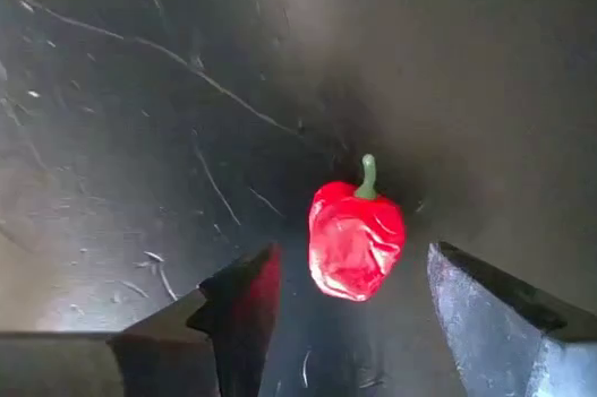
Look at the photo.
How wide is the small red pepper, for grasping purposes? Approx. 2.8cm.
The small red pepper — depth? Approx. 9.5cm.
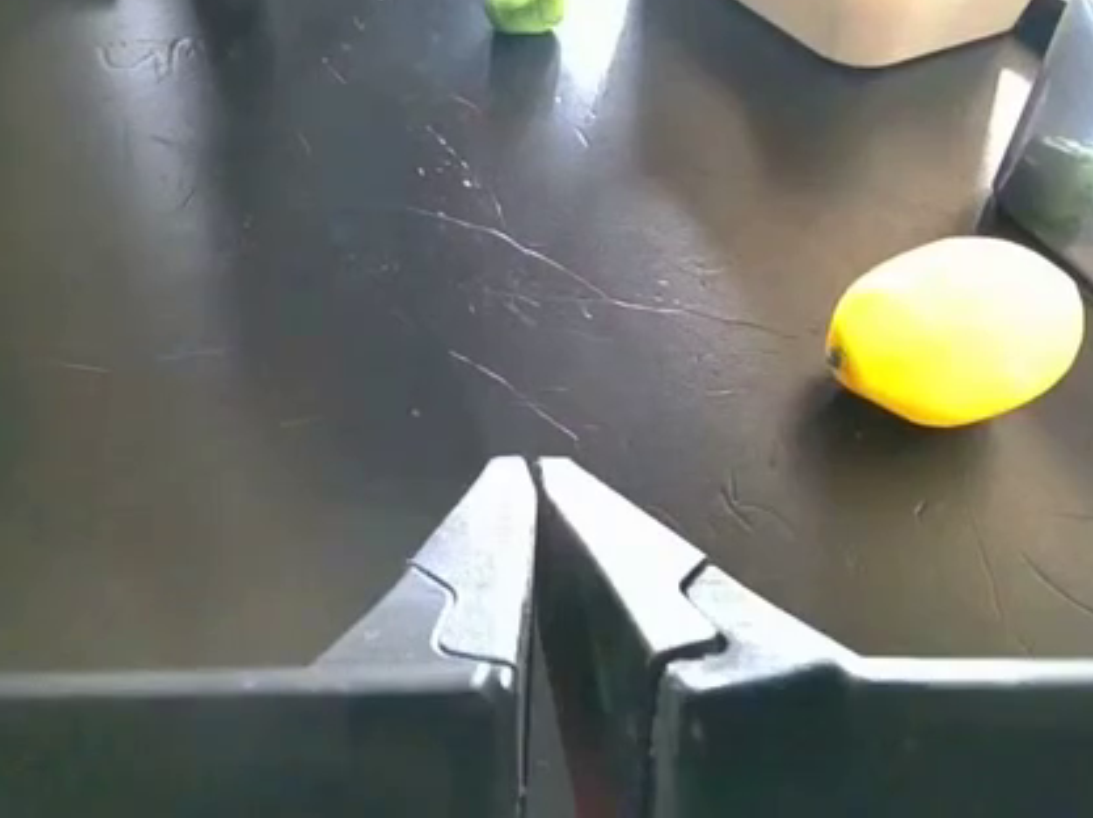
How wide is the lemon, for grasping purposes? Approx. 7.0cm.
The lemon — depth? Approx. 22.9cm.
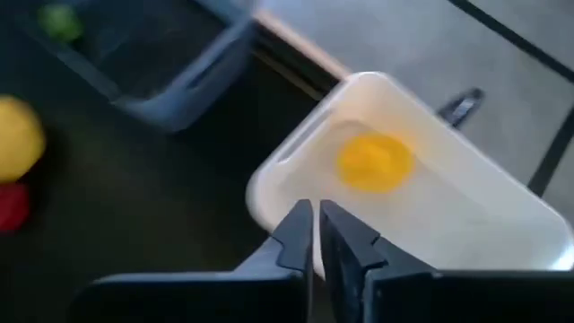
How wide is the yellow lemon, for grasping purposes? Approx. 6.3cm.
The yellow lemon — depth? Approx. 23.0cm.
